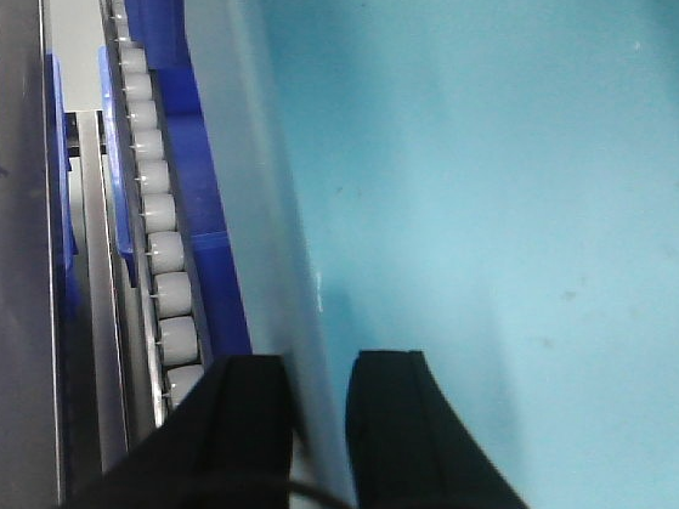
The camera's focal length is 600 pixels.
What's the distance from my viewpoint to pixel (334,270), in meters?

0.196 m

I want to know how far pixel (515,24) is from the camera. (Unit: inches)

8.8 in

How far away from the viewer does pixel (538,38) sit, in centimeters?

22.5 cm

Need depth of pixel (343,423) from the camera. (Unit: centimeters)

9.6 cm

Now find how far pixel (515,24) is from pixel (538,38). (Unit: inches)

0.4 in

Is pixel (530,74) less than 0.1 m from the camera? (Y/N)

N

